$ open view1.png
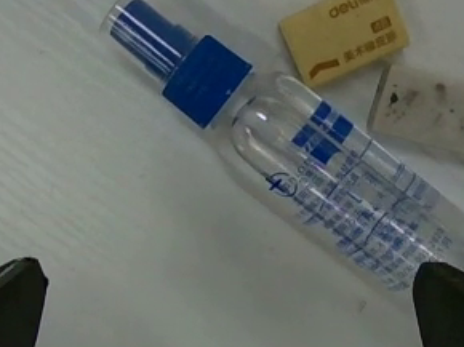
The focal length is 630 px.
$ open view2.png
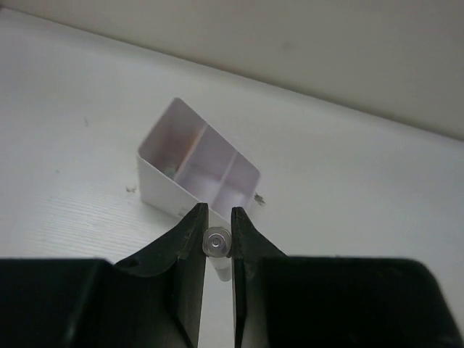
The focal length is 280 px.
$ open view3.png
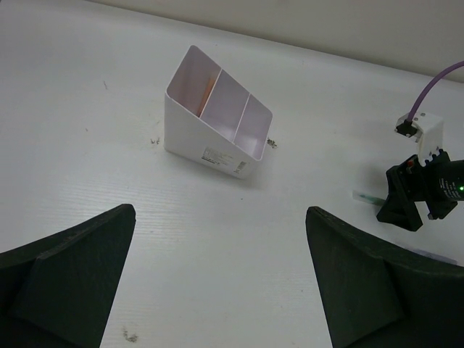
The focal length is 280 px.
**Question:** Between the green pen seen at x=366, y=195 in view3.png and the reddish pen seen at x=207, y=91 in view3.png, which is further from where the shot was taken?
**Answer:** The green pen

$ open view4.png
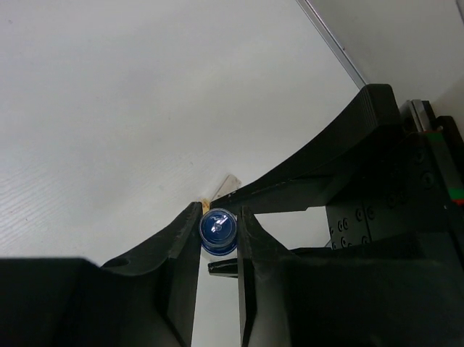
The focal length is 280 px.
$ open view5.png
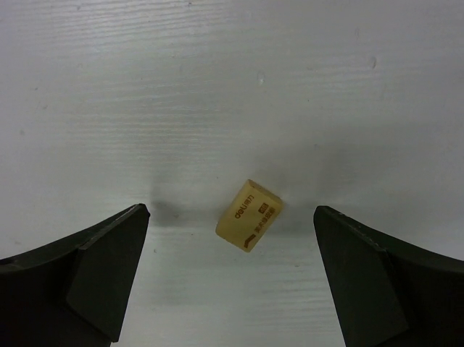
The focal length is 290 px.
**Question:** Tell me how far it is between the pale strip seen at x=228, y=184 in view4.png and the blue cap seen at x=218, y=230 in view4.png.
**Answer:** 268 mm

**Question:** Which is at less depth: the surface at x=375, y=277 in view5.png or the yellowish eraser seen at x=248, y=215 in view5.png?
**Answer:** The surface at x=375, y=277 in view5.png

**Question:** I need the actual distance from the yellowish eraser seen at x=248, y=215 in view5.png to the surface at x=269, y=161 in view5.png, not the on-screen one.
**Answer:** 30 mm

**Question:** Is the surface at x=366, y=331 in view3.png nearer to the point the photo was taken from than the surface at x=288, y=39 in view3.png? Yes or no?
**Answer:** Yes

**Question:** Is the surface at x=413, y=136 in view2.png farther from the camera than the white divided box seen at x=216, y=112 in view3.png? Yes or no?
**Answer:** Yes

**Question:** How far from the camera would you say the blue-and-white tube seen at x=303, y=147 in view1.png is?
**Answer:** 176 mm

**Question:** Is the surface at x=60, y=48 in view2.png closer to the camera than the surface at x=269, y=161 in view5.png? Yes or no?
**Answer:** No

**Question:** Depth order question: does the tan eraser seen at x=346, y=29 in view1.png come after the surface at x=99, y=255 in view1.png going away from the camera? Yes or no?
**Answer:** No

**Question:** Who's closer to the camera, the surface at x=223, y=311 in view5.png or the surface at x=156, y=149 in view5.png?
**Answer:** The surface at x=156, y=149 in view5.png

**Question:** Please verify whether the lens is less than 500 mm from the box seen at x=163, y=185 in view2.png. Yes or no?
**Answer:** Yes

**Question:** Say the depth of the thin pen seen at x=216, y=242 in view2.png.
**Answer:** 121 mm

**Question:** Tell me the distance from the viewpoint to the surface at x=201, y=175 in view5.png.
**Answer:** 152 mm

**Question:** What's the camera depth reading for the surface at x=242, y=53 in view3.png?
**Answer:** 569 mm

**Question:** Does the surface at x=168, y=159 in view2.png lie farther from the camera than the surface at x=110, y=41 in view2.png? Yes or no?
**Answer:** No

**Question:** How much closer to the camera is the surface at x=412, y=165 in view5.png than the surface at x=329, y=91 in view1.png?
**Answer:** 47 mm

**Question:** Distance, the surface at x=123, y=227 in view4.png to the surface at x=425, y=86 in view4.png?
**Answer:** 667 mm

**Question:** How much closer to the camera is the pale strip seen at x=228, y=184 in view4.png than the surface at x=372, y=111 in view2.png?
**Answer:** 233 mm

